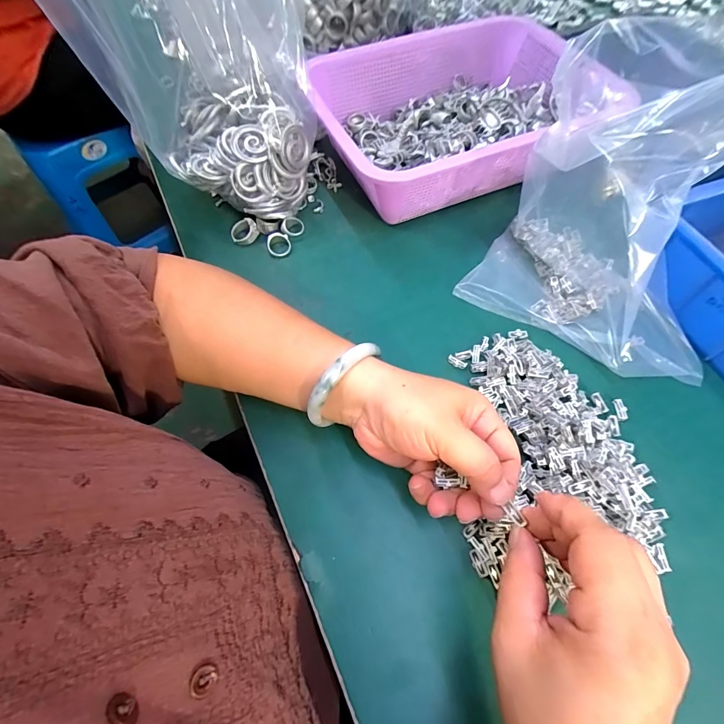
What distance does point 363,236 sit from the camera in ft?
1.29

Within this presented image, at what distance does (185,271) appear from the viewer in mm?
279

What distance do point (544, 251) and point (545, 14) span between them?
21.34 inches

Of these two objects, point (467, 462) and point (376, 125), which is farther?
point (376, 125)

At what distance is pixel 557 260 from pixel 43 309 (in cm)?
38.8

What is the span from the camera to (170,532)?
19.5cm

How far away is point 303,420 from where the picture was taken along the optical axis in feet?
0.98

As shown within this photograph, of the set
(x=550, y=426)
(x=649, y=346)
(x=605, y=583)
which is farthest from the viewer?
(x=649, y=346)

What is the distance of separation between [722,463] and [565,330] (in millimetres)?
147

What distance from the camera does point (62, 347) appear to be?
0.21 meters

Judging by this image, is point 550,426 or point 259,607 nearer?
point 259,607

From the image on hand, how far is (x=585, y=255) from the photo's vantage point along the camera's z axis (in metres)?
0.36

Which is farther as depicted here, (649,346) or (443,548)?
(649,346)

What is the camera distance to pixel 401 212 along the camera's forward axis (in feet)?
1.23

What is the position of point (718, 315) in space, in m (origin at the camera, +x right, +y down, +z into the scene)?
(0.284, -0.037, 0.298)

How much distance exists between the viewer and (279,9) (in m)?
0.32

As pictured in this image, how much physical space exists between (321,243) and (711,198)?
1.142 feet

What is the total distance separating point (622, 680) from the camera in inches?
5.14

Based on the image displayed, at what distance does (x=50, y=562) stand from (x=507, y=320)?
343 mm

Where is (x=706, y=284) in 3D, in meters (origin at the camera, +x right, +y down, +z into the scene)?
(0.277, -0.063, 0.301)

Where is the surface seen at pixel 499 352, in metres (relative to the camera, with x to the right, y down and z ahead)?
(0.114, -0.008, 0.312)

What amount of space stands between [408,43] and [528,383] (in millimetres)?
404

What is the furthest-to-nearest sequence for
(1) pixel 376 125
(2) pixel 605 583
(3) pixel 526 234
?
(1) pixel 376 125
(3) pixel 526 234
(2) pixel 605 583
